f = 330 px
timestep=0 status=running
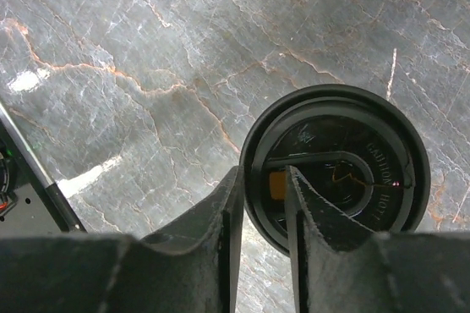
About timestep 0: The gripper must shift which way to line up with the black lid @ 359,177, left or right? right
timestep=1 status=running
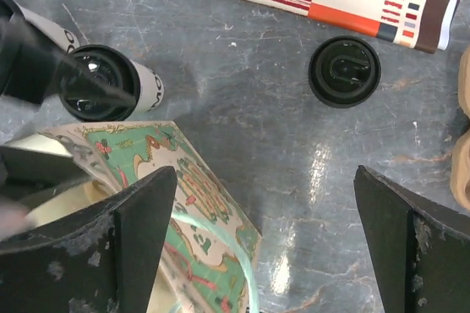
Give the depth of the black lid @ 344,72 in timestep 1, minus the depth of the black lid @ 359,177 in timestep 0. 25.6cm
